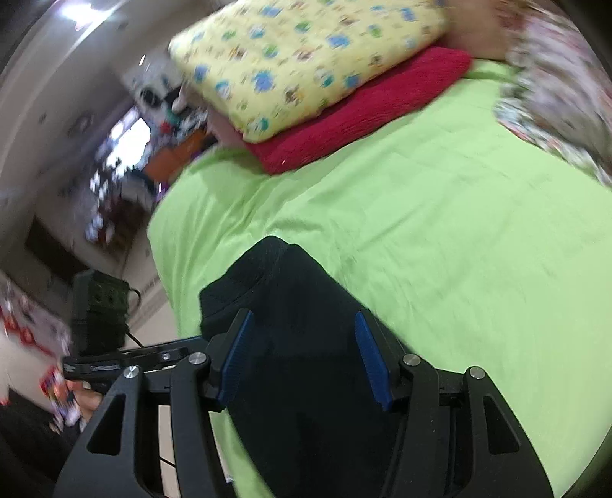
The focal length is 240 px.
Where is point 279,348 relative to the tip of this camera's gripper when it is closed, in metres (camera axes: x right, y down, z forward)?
(-0.020, 0.039, 0.046)

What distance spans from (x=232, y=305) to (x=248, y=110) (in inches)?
9.87

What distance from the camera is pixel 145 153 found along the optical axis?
6.290ft

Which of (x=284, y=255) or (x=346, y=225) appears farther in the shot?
(x=346, y=225)

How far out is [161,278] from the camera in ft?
1.217

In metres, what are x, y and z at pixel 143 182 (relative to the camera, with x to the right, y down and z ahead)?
(-2.727, -1.198, 3.208)

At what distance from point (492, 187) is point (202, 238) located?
15.29 inches

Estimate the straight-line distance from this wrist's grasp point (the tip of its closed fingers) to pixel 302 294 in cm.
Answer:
5.2

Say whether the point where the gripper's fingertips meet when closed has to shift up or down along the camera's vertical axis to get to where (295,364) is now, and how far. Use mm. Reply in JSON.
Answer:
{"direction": "down", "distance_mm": 49}

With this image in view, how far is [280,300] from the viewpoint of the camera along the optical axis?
0.611ft

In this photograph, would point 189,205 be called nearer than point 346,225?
No

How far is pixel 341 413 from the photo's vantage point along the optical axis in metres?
0.138

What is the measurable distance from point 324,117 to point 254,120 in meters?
0.112

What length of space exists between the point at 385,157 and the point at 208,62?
0.981 feet

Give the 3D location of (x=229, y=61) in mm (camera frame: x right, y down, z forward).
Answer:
(-109, -282, 249)

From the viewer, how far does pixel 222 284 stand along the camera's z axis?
0.210m

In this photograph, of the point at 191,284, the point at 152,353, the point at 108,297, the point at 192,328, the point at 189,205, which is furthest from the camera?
the point at 189,205

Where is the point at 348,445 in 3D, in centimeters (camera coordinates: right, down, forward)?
(3.2, 13.9, 12.4)

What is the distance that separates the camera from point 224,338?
3.68 inches

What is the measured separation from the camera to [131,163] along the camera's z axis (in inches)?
124.82

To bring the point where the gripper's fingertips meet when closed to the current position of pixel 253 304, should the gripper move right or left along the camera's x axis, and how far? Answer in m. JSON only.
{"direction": "left", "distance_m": 0.044}

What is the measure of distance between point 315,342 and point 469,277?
0.432ft

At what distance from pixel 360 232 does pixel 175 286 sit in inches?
11.80

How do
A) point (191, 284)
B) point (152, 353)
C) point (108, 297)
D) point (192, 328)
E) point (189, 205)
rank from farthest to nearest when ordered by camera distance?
point (189, 205) → point (191, 284) → point (192, 328) → point (108, 297) → point (152, 353)

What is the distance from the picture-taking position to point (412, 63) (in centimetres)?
29.1

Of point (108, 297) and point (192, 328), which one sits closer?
point (108, 297)

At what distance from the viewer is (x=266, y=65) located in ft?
0.833
